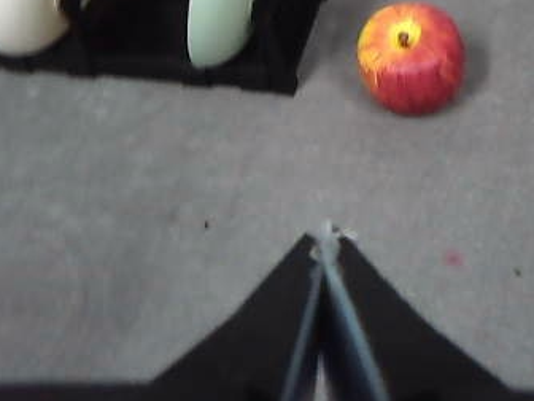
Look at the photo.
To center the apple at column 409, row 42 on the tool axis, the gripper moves 0.050 metres to the right and 0.052 metres down.
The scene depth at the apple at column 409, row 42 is 0.457 metres.
